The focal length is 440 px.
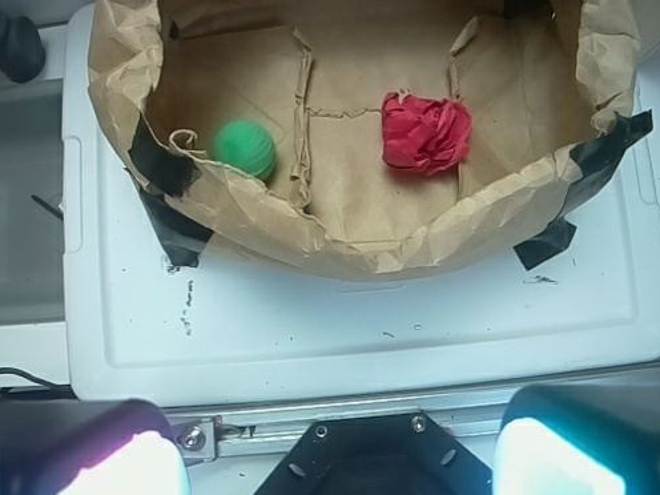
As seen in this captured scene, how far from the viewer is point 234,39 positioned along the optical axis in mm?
311

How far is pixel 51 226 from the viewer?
30.7 cm

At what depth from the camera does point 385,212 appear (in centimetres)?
29.8

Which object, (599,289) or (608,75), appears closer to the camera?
(608,75)

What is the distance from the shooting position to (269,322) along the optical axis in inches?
11.25

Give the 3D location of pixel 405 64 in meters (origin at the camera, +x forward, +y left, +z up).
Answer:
(0.315, -0.053, 0.130)

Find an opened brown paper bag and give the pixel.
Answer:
(358, 246)

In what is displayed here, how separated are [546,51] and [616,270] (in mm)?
156

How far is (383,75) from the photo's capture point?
314 millimetres

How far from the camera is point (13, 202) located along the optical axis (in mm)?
311

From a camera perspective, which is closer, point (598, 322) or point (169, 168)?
point (169, 168)

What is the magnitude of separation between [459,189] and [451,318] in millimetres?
86

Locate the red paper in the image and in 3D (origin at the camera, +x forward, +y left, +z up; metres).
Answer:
(425, 133), at (0.270, -0.058, 0.069)

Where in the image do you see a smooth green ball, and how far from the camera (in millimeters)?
(245,147), 286 millimeters

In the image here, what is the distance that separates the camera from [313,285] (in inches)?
11.38

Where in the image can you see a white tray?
(358, 333)

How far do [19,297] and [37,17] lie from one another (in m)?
0.212

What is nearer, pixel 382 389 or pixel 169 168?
pixel 169 168

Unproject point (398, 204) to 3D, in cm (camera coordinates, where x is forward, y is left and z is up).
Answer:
(29.9, -4.6, 2.9)

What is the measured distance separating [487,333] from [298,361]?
125 millimetres

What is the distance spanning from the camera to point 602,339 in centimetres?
28.3
